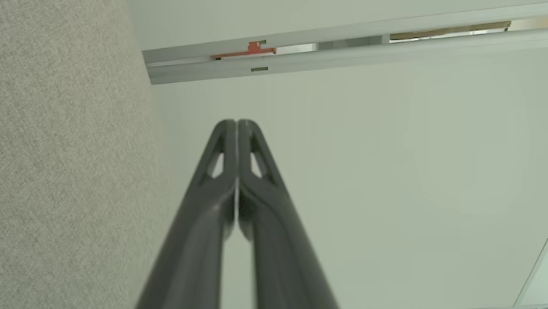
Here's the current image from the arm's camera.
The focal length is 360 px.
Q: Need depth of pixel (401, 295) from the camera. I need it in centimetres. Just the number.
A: 119.8
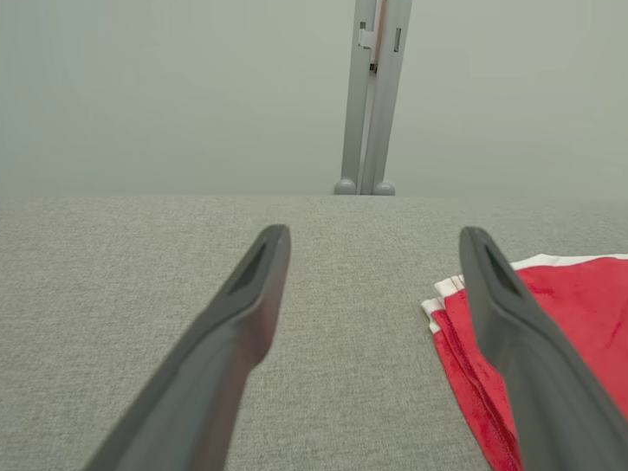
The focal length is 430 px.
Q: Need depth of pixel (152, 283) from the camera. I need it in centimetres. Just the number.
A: 29.3
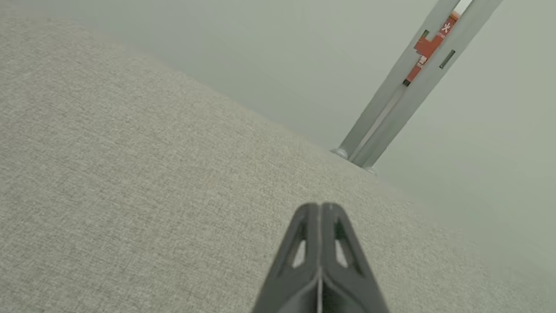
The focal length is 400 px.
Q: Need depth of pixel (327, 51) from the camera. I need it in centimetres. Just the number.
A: 70.4
